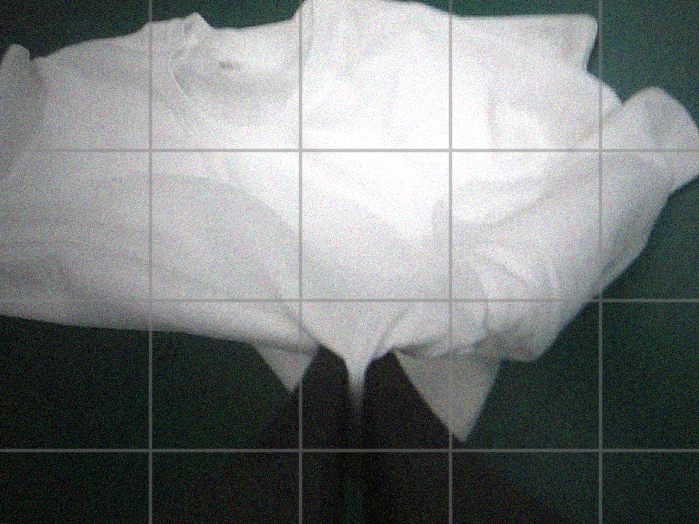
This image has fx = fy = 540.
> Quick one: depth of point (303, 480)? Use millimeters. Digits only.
68
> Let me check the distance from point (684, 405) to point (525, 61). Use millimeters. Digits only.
179
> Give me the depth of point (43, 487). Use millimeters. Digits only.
435
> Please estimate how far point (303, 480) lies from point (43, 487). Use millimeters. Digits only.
469
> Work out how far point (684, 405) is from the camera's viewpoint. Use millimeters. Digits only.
242
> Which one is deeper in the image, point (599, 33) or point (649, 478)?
point (599, 33)
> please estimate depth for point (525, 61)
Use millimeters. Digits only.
279
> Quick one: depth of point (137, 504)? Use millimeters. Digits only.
382
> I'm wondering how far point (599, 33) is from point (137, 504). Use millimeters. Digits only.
418
